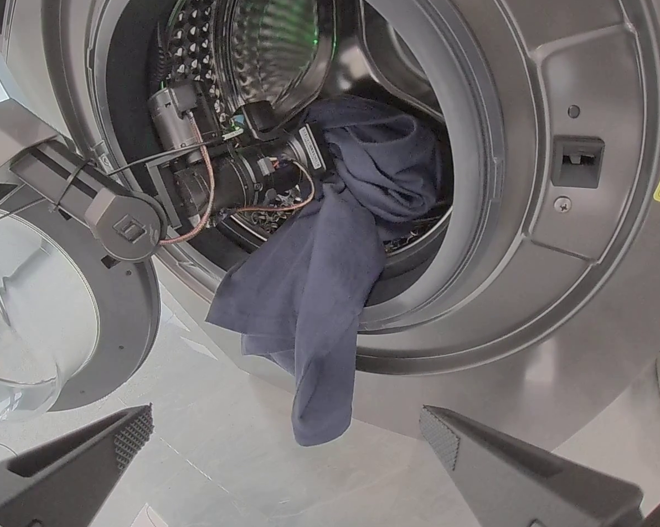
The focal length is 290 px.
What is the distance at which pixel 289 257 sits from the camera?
0.275 metres

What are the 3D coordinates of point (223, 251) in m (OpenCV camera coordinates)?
(-0.125, -0.015, 0.325)

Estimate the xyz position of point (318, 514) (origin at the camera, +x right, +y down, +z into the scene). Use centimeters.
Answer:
(-0.2, 40.5, 37.5)

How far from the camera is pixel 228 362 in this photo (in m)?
0.653

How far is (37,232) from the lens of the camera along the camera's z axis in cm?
21.6

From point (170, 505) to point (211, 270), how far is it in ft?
1.693

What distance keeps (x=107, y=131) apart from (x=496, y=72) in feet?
0.960

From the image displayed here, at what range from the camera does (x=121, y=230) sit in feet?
0.591

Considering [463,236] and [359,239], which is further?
[359,239]

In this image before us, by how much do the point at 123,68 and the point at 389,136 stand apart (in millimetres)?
232

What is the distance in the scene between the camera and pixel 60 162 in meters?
0.149

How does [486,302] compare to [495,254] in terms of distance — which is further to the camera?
[486,302]

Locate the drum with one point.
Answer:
[278,18]

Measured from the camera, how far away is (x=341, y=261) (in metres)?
0.247

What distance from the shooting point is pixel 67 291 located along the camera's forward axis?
254 millimetres

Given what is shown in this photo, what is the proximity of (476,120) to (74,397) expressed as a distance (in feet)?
1.867

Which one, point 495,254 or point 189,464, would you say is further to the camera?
point 189,464

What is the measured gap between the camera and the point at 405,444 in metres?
0.433
